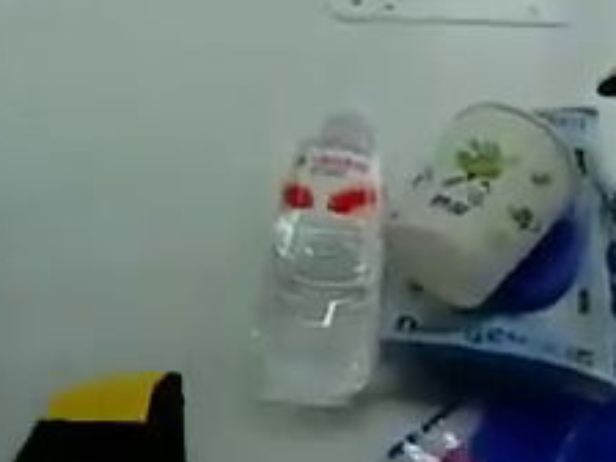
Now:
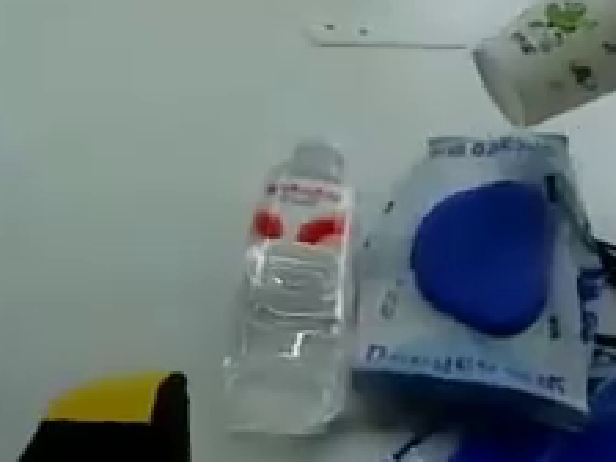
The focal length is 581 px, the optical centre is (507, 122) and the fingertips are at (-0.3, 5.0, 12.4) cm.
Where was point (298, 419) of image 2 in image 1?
[326, 389]
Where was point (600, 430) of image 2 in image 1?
out of view
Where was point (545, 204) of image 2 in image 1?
[576, 178]
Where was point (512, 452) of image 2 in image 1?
[542, 423]
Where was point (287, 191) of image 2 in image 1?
[317, 161]
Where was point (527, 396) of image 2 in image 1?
[556, 368]
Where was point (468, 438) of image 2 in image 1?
[495, 410]
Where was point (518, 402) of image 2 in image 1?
[547, 374]
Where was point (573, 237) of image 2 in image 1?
[602, 211]
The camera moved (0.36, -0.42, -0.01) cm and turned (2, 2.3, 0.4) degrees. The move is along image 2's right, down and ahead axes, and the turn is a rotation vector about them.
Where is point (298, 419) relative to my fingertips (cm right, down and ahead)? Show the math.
Match in image 1: (326, 389)
Lens distortion: too large to triangulate
Depth ≈ 20.3 cm
Right of the camera ≈ -8.5 cm
Down from the camera ≈ 12.1 cm
From the fingertips = (right, down, depth) - fingertips = (-8.5, 12.1, 20.3) - (-0.3, 5.0, 12.4) = (-8.2, 7.1, 7.9) cm
Would the fingertips close on that exact spot? no
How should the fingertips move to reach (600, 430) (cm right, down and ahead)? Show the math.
Match in image 1: out of view, so can't triangulate
Depth ≈ 23.6 cm
Right of the camera ≈ 4.3 cm
Down from the camera ≈ 14.0 cm
From the fingertips = (right, down, depth) - fingertips = (4.3, 14.0, 23.6) - (-0.3, 5.0, 12.4) = (4.6, 9.0, 11.2) cm
Would the fingertips close on that exact spot? no
